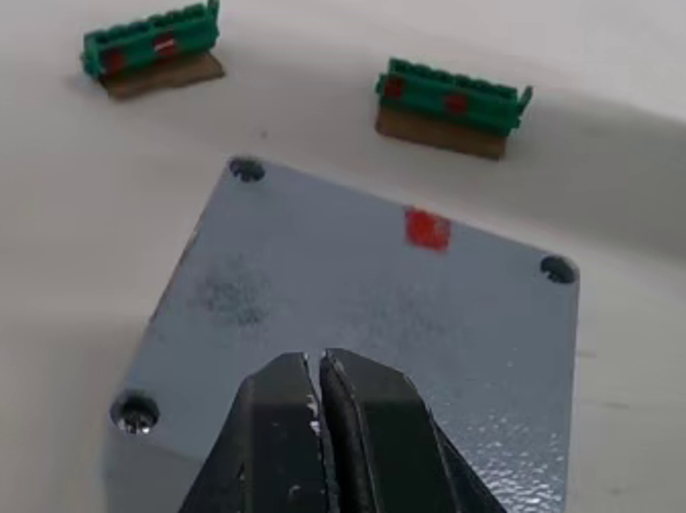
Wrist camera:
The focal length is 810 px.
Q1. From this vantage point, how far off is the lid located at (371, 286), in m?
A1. 0.149 m or so.

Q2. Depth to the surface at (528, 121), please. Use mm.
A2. 281 mm.

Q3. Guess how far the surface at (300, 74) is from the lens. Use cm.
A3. The camera is 27.0 cm from the surface at (300, 74).

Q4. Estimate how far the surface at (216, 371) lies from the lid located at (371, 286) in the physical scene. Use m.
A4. Roughly 0.035 m in a straight line.

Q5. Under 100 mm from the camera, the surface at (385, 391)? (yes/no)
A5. Yes

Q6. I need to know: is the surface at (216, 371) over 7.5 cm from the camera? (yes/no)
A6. Yes

